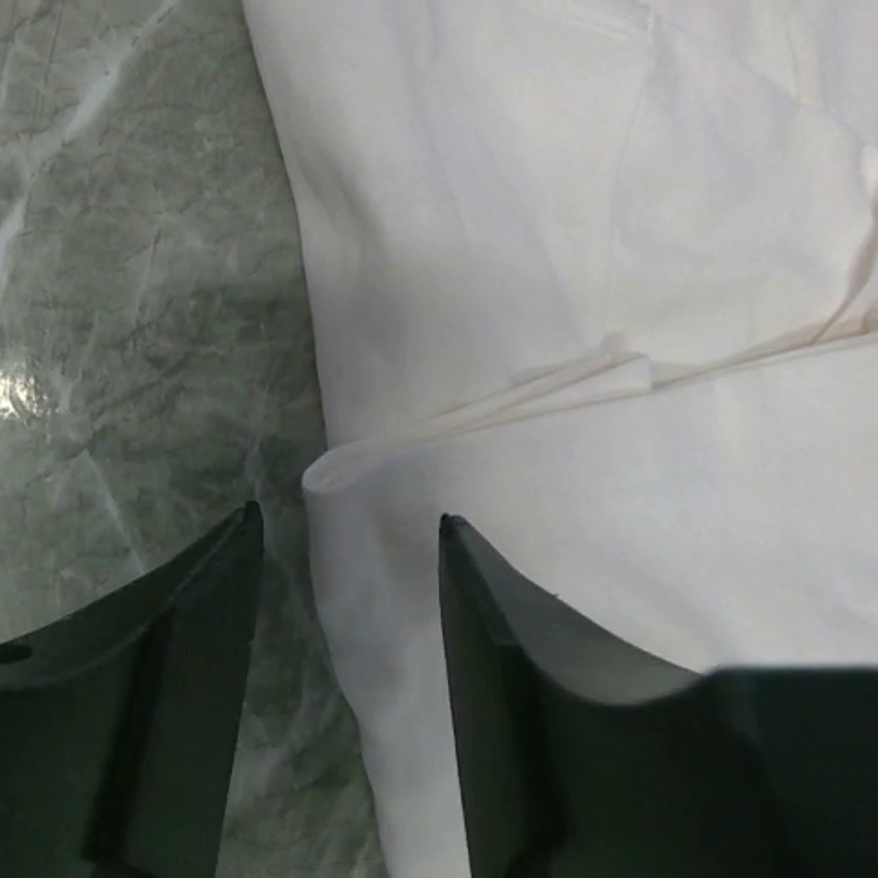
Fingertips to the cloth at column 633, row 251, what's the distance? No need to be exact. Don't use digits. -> Thirteen centimetres
